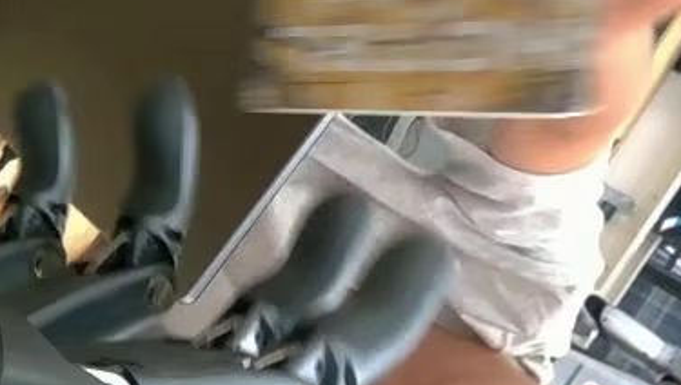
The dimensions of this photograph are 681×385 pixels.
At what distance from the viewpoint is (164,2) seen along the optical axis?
35.7 centimetres

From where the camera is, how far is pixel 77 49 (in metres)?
0.368

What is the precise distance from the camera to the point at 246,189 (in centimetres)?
28.8

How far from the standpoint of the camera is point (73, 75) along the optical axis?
36.0 cm

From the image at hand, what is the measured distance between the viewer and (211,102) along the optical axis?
316 mm

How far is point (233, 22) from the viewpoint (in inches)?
13.07

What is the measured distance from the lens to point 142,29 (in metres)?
0.355

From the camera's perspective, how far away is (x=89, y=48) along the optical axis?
0.365 metres
